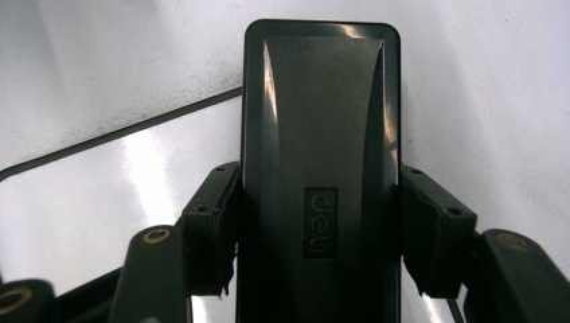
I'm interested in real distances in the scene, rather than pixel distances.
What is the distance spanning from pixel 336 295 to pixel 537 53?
139 mm

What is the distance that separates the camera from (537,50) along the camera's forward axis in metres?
0.128

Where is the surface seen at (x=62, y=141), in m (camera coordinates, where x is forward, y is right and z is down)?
(0.117, -0.090, -0.008)

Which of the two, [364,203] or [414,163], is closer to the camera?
[364,203]

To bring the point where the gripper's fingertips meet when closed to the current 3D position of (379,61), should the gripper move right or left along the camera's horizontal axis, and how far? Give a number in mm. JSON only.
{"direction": "right", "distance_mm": 17}

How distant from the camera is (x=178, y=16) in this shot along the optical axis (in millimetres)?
123

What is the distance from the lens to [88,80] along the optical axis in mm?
119

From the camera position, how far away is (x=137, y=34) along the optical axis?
0.398 feet

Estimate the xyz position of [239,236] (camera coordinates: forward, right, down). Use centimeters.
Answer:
(7.5, -1.1, 1.9)

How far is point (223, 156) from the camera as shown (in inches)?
4.55

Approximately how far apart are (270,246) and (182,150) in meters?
0.061

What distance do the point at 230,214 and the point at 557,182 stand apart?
0.461 ft

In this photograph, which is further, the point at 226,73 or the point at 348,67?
the point at 226,73

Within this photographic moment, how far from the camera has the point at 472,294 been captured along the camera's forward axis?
62mm

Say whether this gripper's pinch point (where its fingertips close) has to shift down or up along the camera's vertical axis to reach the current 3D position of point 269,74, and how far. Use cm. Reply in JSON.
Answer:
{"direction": "up", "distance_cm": 3.0}

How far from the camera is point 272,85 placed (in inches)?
3.08

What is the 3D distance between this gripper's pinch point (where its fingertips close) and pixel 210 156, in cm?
3.9

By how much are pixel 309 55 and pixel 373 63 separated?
1.7 cm

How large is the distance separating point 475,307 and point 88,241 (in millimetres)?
126

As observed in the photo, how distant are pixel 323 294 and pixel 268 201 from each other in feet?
0.089

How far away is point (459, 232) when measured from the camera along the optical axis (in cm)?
6.1

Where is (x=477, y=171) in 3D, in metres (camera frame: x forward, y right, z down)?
(0.123, 0.082, 0.004)

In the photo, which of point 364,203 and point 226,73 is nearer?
point 364,203

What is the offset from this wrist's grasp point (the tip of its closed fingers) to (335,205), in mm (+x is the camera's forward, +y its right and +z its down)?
(-37, 4, 5)

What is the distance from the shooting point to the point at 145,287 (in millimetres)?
47
